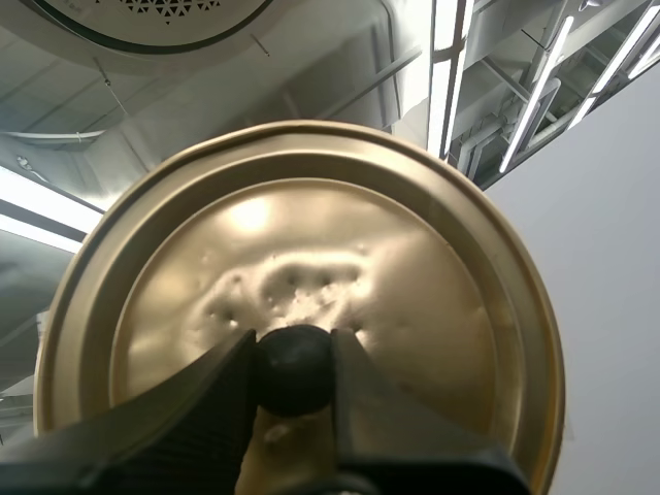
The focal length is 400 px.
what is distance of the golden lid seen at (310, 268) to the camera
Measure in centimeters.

~14.2 centimeters

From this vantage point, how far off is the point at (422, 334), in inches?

~5.4 inches

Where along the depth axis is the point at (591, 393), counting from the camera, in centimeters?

~57.4 centimeters

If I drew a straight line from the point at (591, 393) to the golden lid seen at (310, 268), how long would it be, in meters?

~0.610 meters

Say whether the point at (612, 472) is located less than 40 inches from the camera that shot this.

yes

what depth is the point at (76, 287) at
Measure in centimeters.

~13.7 centimeters

